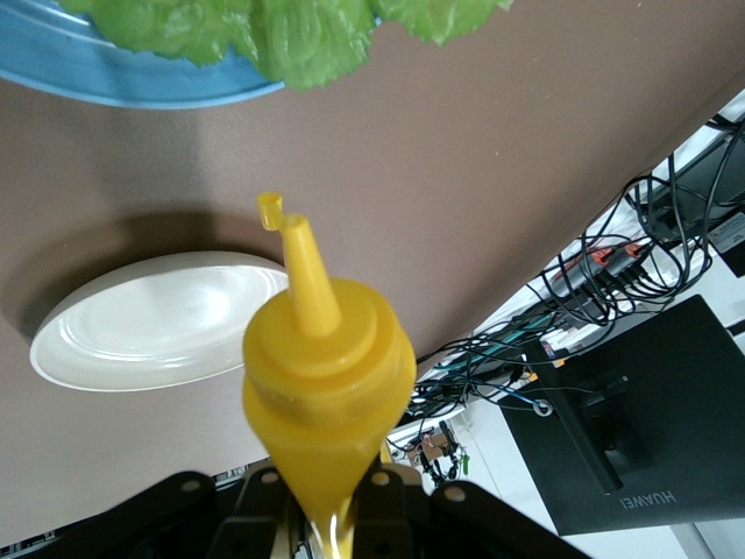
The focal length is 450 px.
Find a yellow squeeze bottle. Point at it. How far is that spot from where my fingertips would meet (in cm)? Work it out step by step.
Where the fingertips would meet: pixel (345, 445), depth ≈ 16.4 cm
Yellow squeeze bottle: pixel (327, 348), depth ≈ 10.7 cm
Forward = object depth - fingertip depth = 10.7 - 16.4 = -5.7 cm
Right of the fingertips ≈ -0.1 cm
Down from the fingertips ≈ -4.4 cm
Distance = sqrt(forward^2 + right^2 + down^2) = sqrt((-5.7)^2 + (-0.1)^2 + (-4.4)^2) = 7.2 cm
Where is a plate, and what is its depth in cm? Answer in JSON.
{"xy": [158, 323], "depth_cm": 35.8}
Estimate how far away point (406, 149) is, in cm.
29.8
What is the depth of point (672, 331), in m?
0.748
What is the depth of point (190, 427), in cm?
64.8
